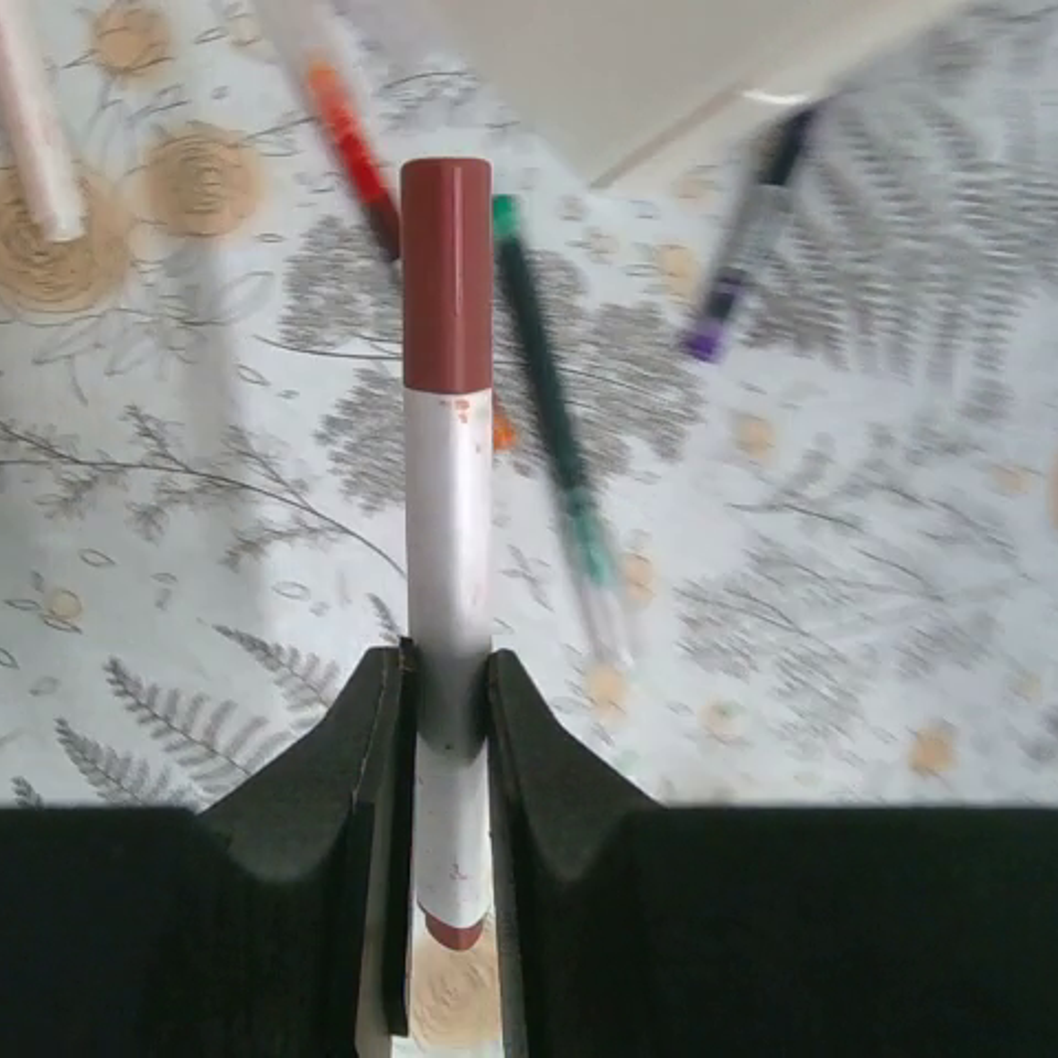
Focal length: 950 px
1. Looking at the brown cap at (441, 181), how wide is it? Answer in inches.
0.5 inches.
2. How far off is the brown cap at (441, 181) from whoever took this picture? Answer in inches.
4.7 inches.
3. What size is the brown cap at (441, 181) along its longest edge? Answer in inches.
1.2 inches.
